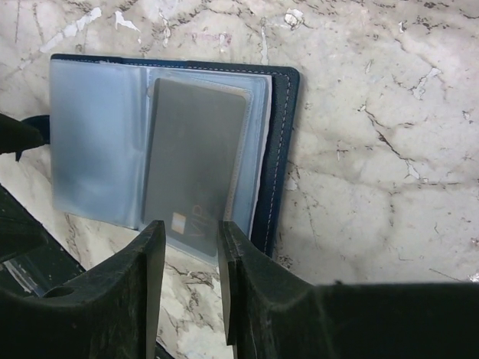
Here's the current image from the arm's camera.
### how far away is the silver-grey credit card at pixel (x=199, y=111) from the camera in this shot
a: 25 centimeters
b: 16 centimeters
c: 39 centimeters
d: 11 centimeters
b: 16 centimeters

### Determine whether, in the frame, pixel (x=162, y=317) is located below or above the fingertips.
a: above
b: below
b: below

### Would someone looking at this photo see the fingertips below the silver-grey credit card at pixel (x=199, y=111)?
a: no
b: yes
b: yes

